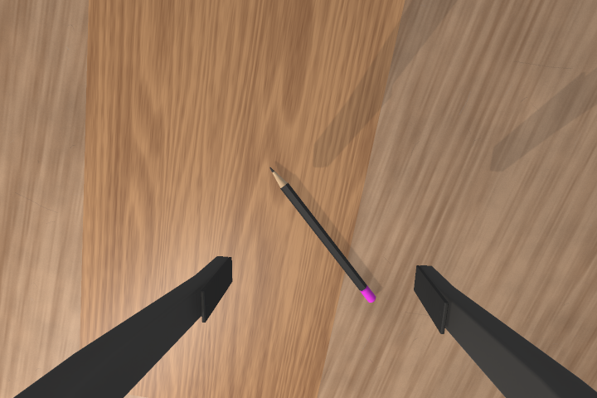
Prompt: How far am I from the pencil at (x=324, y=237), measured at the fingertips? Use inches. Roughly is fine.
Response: Roughly 2 in

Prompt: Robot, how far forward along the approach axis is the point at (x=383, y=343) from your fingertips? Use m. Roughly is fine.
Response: Roughly 0.06 m

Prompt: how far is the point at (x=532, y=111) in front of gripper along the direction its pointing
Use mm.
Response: Roughly 62 mm

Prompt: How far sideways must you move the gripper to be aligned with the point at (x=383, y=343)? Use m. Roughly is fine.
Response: Right by 0.05 m

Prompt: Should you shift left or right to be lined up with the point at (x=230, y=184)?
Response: Left

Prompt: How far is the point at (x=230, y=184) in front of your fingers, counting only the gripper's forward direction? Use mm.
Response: Roughly 59 mm

